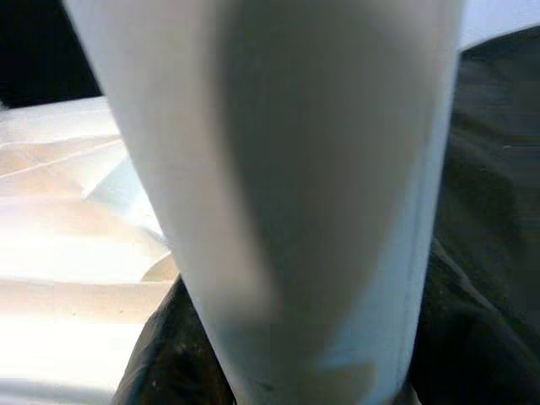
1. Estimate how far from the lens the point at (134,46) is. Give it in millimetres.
Approx. 48 mm
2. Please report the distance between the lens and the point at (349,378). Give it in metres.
Approx. 0.057 m
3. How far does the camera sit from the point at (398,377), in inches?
Approx. 2.4 in
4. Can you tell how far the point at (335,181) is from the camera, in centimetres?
Approx. 5.0 cm
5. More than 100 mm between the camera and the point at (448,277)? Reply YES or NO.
NO
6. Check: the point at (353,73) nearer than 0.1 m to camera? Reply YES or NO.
YES
